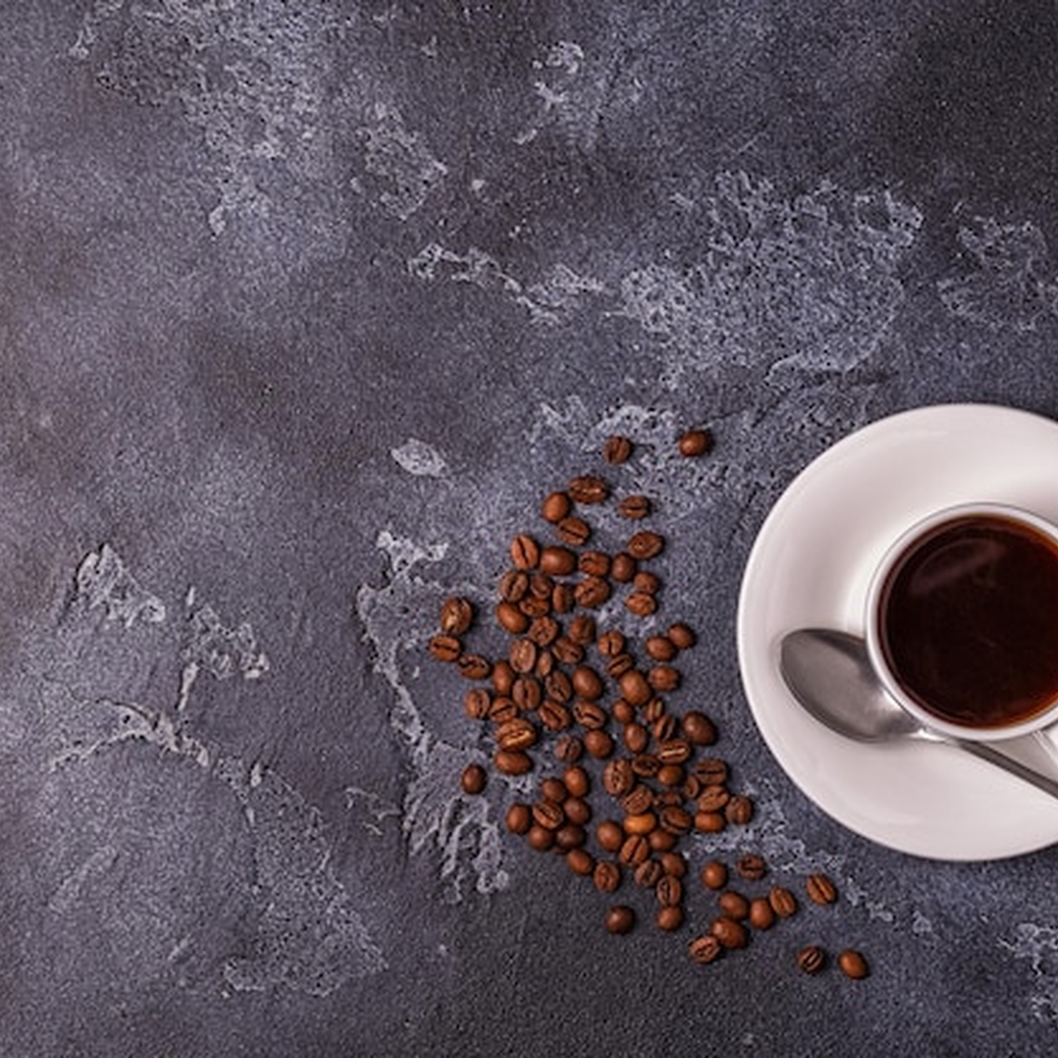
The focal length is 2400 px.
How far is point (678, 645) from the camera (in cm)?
83.1
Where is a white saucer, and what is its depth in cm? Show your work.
Position in the image: (835, 582)
Edges: (937, 856), (983, 409)
Size in the image = √((983 - 937)² + (856 - 409)²) = 449 px
Physical size ≈ 14.6 cm
Distance = focal length · physical size / size in the image = 2400 · 14.6 / 449 = 78.0 cm
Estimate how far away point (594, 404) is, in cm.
83.2
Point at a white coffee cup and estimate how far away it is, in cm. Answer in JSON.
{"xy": [990, 627], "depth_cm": 76.8}
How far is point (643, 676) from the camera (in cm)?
83.3
